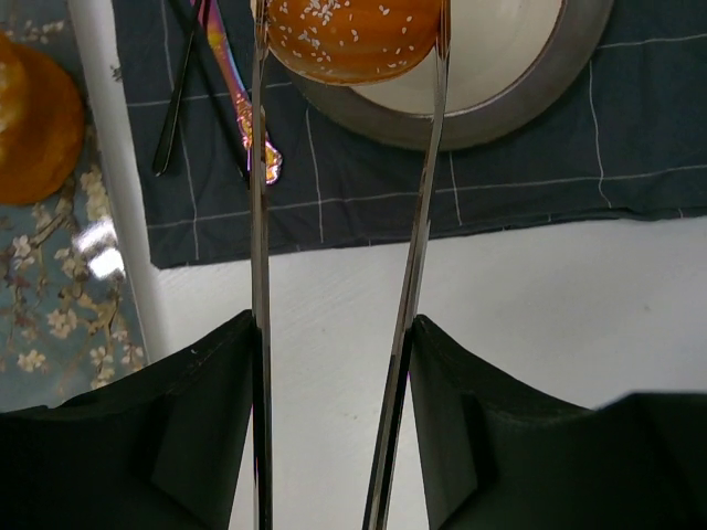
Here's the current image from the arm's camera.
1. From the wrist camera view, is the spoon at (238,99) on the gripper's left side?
Yes
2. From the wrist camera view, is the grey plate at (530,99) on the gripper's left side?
No
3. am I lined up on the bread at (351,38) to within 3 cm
No
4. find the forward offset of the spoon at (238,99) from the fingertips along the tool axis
To be level with the spoon at (238,99), the gripper must still advance 21.1 cm.
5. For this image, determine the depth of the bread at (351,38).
Relative to the camera, the bread at (351,38) sits at a depth of 16.6 cm.
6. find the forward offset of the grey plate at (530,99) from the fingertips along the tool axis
Only counting the approach direction, the grey plate at (530,99) is forward of the fingertip plane by 17.6 cm.
